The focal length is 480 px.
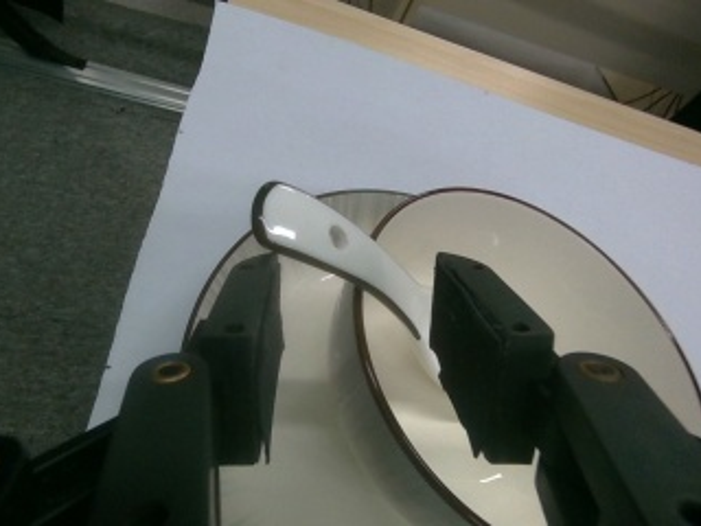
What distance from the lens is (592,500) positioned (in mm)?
64

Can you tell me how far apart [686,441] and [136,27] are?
1540 millimetres

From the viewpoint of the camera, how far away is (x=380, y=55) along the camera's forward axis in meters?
0.33

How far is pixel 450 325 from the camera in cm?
9.5

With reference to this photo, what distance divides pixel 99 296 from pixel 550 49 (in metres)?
1.54

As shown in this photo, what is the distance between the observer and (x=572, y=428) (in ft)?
0.22

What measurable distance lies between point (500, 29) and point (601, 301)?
1.56 metres

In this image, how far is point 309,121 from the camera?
0.27 meters

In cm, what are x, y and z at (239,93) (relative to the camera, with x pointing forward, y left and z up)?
(26.8, 6.4, 9.7)

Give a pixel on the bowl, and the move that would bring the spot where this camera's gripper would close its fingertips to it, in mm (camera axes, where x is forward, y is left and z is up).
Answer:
(557,286), offset (71, -77, -1)

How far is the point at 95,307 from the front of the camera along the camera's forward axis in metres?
0.85

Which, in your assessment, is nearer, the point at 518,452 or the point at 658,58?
the point at 518,452

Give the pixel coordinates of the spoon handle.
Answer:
(318, 235)

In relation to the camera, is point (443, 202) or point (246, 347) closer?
point (246, 347)

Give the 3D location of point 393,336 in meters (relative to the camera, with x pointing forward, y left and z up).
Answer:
(0.202, -0.017, -0.031)

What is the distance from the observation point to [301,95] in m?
0.28

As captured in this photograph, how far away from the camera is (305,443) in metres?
0.17

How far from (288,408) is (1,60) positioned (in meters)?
1.33

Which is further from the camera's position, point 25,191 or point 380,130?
point 25,191
